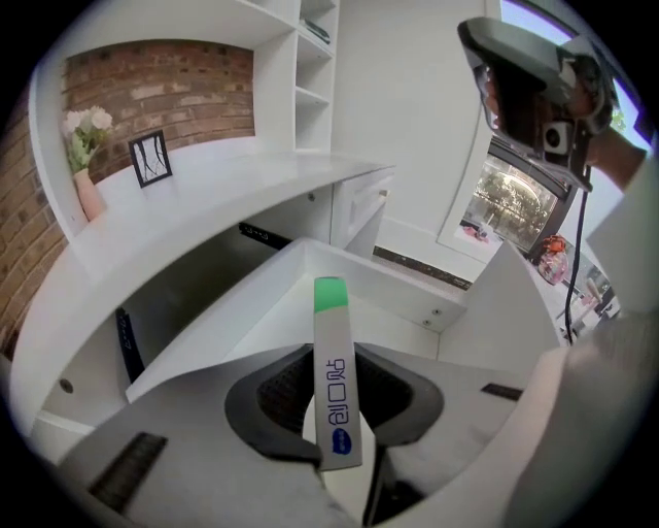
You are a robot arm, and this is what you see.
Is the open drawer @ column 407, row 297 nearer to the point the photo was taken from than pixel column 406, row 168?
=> yes
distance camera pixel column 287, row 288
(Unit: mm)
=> 248 mm
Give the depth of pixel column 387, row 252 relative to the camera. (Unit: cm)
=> 110.2 cm
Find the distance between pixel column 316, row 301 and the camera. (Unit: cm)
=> 10.2 cm
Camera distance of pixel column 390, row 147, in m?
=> 0.772 m
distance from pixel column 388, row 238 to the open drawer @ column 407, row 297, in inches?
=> 36.8 in
